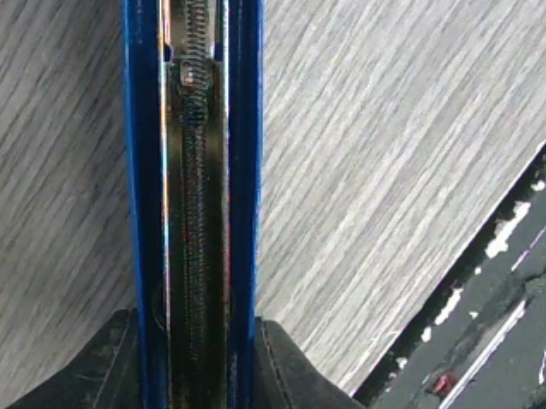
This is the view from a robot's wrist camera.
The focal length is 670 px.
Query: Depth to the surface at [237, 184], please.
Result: It's roughly 12.2 cm from the lens.
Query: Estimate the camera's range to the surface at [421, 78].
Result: About 15.5 cm from the camera.
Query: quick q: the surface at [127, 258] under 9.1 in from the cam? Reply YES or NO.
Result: YES
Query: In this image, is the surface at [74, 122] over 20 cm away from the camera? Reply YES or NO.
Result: NO
